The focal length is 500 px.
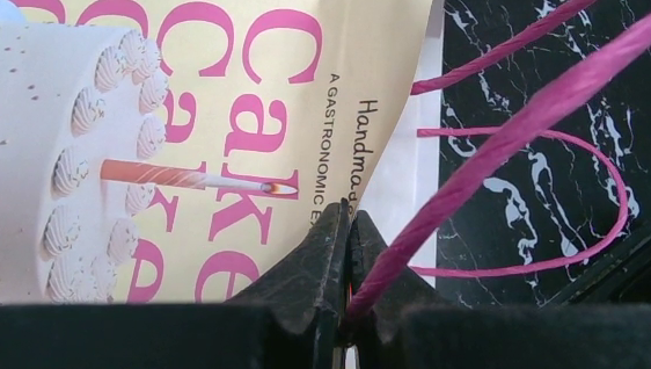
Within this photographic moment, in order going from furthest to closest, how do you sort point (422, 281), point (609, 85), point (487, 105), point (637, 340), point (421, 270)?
point (609, 85), point (487, 105), point (421, 270), point (422, 281), point (637, 340)

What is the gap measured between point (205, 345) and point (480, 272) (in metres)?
0.379

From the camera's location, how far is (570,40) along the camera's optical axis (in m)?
0.430

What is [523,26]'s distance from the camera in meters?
0.419

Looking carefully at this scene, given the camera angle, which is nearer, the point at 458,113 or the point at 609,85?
the point at 458,113

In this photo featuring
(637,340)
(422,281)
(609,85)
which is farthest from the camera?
(609,85)

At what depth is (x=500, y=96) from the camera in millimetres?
408

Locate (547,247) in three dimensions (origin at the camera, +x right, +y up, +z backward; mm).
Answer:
(185, -52, -408)

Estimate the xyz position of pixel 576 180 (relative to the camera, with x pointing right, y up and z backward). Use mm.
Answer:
(217, 3, -420)

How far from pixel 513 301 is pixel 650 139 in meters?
0.207

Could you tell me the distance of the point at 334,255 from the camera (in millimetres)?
105

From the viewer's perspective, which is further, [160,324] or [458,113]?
[458,113]

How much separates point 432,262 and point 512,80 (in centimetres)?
16.9

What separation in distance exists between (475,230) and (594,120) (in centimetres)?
15.8

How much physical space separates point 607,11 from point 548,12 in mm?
67

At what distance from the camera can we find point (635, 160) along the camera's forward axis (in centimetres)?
43.7

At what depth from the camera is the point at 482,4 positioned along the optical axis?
41.1 cm

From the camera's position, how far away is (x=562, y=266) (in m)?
0.411

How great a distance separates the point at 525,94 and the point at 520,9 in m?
0.076

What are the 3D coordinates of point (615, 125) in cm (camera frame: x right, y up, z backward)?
(26.3, 5.3, -43.5)

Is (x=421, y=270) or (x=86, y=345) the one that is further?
(x=421, y=270)

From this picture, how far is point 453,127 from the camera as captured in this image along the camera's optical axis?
1.300 ft

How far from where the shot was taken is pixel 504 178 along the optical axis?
40.3cm
